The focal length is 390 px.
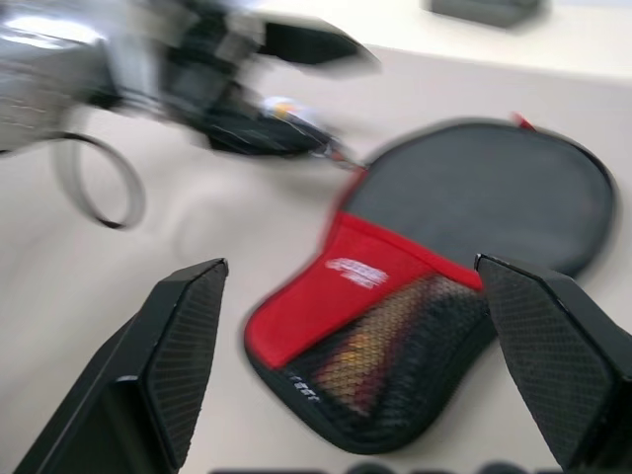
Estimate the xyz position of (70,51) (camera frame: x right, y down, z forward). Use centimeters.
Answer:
(-13.7, -10.6, 21.9)

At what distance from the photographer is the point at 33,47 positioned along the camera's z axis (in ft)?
0.692

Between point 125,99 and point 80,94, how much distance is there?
0.084 ft

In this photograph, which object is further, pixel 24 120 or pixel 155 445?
pixel 24 120

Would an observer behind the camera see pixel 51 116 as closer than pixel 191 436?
No

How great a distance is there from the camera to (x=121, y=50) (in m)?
0.223

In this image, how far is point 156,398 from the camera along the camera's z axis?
0.205 ft

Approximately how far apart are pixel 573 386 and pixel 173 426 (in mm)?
71

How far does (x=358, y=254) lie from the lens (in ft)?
0.806

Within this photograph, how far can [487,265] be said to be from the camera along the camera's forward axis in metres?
0.102

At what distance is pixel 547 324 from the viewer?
0.246 ft

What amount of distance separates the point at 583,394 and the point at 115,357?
0.078 metres

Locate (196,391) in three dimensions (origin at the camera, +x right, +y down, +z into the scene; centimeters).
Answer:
(-2.4, 3.2, 8.0)

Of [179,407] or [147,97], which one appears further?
[147,97]

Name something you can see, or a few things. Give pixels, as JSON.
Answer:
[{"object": "case", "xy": [473, 188]}]

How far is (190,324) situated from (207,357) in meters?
0.016

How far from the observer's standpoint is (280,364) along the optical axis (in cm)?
20.7

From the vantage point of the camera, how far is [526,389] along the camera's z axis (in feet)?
0.269
